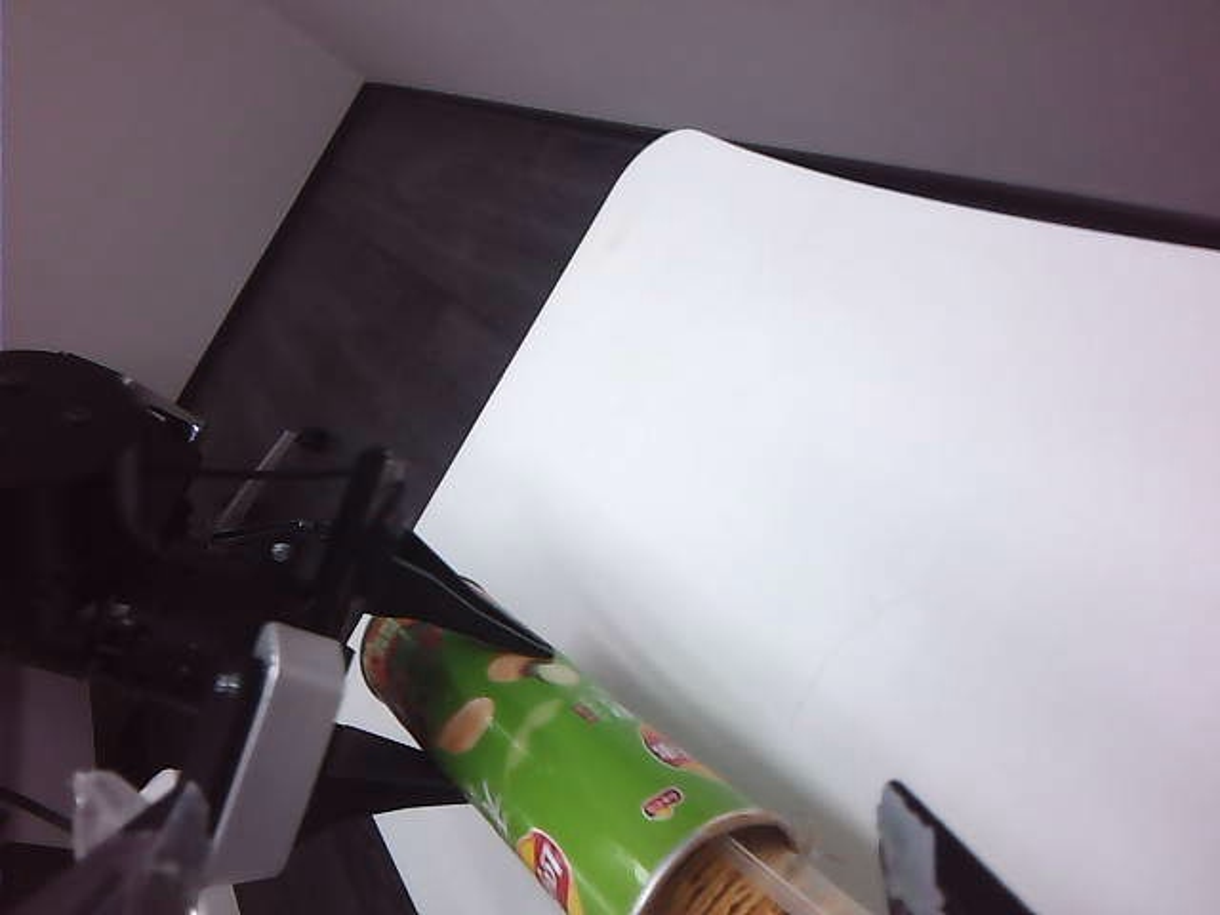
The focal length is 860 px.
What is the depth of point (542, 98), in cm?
200.5
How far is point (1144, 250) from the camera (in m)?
0.351
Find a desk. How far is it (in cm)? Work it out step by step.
Location: (858, 439)
Opposite edges: (796, 820), (937, 205)
Size in pixels = √((937 − 796)² + (820 − 205)²) = 631 px
Physical size ≈ 29.4 cm
Depth = focal length × physical size ÷ size in pixels = 860 × 29.4 ÷ 631 = 40.1 cm
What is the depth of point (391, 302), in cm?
254.8
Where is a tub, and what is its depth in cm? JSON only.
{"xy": [555, 753], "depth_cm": 27.7}
